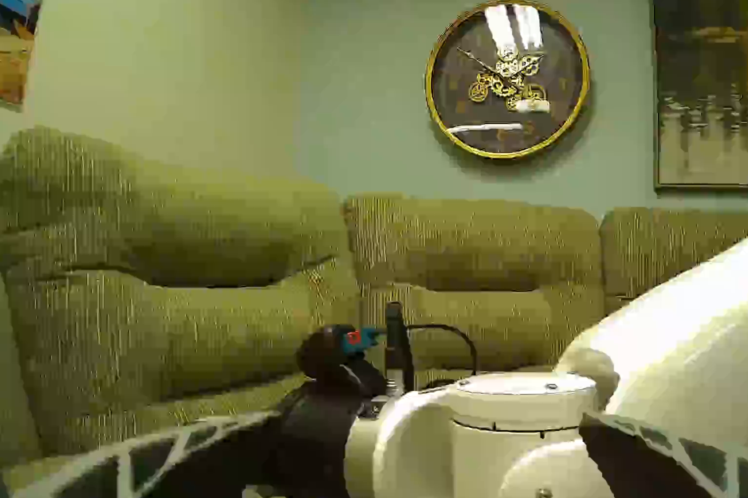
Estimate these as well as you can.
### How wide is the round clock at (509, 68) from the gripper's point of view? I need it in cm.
59 cm

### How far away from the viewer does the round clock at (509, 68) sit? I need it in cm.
169 cm

